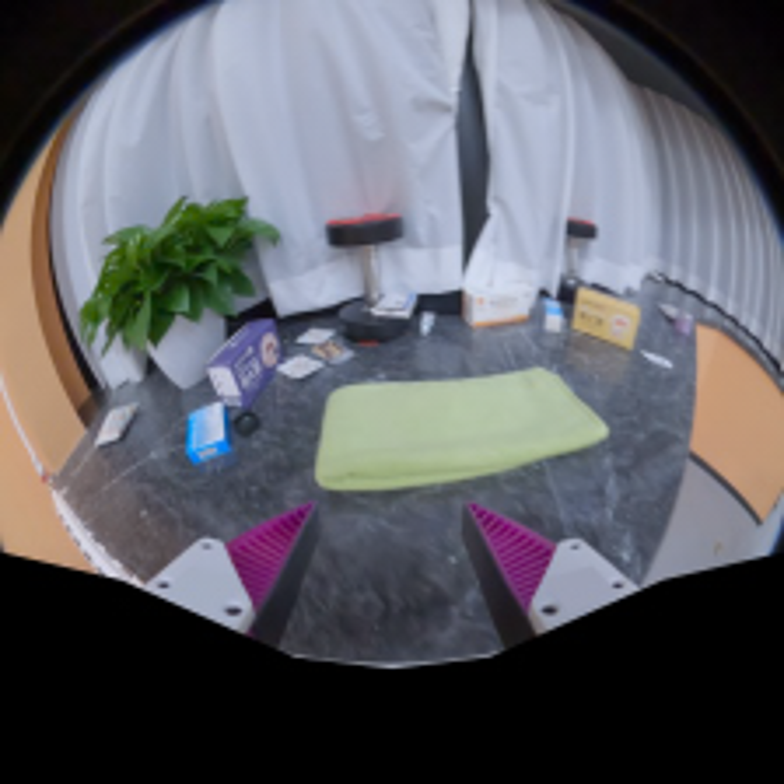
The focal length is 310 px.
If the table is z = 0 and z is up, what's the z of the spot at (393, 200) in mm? 296 mm
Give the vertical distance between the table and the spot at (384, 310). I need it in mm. 75 mm
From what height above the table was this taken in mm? 306 mm
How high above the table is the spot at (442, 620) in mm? 0 mm
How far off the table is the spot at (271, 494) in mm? 0 mm
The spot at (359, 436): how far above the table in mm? 35 mm
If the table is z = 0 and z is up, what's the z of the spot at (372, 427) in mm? 32 mm
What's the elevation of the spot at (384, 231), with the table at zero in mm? 237 mm
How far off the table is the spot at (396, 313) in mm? 70 mm
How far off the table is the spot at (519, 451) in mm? 26 mm
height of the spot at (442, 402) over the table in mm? 26 mm
